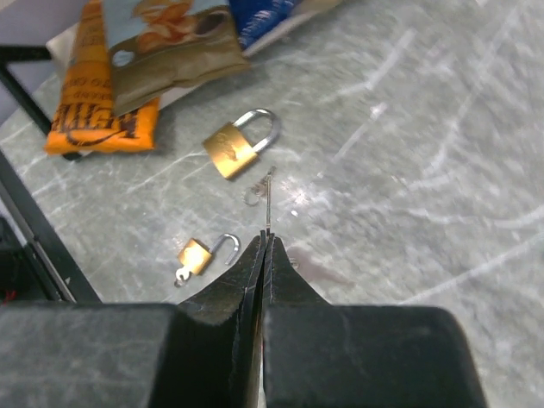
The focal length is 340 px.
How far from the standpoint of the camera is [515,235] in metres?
0.333

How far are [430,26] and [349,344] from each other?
0.499m

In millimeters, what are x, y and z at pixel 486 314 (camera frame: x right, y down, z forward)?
(208, 107, 321)

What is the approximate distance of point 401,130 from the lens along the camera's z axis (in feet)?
1.298

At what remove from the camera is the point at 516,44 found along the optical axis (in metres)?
0.385

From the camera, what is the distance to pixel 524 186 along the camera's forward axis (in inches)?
13.47

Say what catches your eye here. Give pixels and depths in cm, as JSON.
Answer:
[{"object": "table", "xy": [446, 126], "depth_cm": 38.2}, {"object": "thin key", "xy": [268, 199], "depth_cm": 41.8}]

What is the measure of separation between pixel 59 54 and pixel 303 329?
709 millimetres

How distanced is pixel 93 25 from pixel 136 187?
0.852 feet

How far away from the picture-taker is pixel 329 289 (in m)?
0.369

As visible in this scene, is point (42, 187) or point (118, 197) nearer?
point (118, 197)

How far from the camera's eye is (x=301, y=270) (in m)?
0.383

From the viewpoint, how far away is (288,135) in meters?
0.436

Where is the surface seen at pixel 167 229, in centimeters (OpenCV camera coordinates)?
(-13.7, 3.3, 44.8)

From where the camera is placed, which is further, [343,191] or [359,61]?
[359,61]

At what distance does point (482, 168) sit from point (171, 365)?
1.332 ft

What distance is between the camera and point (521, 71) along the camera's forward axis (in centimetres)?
37.6

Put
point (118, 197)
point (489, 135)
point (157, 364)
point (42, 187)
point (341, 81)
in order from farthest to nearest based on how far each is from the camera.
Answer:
point (42, 187) → point (118, 197) → point (341, 81) → point (489, 135) → point (157, 364)
